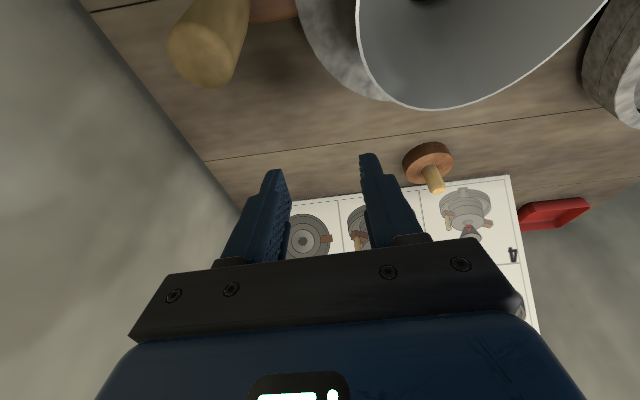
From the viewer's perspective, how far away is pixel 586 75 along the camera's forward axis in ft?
0.74

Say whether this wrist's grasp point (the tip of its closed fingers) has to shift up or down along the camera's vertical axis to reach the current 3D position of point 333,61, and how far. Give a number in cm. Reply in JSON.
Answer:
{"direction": "up", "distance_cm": 8.8}

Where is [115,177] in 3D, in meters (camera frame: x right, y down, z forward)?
(-0.176, -0.019, 0.199)

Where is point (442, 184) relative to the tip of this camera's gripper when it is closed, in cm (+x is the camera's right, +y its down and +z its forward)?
(15.5, -0.7, 14.3)

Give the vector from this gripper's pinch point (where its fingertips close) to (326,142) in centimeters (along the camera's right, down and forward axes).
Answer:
(0.6, -6.2, 14.9)

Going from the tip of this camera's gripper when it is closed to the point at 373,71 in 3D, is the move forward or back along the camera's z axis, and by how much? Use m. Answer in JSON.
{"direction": "back", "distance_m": 0.030}

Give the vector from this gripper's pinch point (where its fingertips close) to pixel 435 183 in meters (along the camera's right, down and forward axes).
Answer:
(0.147, -0.008, 0.146)

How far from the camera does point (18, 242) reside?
0.14m

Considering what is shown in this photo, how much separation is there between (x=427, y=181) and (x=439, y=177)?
0.01 m

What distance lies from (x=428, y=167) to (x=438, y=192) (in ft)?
0.12

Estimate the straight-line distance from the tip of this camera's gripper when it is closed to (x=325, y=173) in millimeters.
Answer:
200

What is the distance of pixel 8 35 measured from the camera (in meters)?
0.14

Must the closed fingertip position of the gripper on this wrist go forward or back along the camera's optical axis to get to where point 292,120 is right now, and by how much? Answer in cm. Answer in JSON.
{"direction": "forward", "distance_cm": 11.8}

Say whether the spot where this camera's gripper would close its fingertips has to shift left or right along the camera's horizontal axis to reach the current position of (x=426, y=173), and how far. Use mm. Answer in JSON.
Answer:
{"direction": "right", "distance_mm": 143}

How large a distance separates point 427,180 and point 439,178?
0.01 m

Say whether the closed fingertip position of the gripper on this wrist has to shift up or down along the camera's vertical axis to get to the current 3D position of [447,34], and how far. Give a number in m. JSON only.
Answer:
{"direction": "up", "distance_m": 0.089}

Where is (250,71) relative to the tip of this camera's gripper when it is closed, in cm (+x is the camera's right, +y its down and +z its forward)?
(-7.0, -11.1, 7.1)

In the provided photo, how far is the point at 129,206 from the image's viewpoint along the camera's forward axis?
0.21 metres

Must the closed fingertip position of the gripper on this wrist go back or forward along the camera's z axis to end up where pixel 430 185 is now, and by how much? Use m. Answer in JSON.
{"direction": "forward", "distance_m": 0.151}

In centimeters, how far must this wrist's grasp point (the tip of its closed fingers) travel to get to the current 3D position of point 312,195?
24.3
